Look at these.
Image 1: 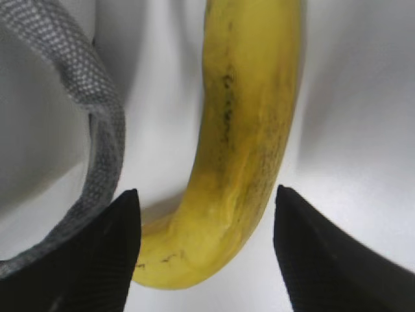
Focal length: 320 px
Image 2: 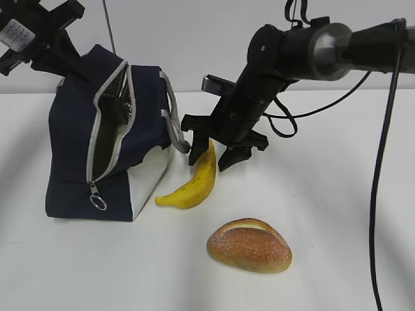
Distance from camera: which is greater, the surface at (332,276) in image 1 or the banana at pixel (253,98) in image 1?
The farther one is the banana at pixel (253,98) in image 1.
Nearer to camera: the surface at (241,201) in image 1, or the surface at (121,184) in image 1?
The surface at (241,201) in image 1 is nearer.
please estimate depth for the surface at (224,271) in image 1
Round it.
I'd estimate 19 cm.
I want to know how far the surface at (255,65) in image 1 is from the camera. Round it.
I'd say 11 cm.
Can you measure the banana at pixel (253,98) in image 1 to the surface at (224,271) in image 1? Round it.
approx 12 cm
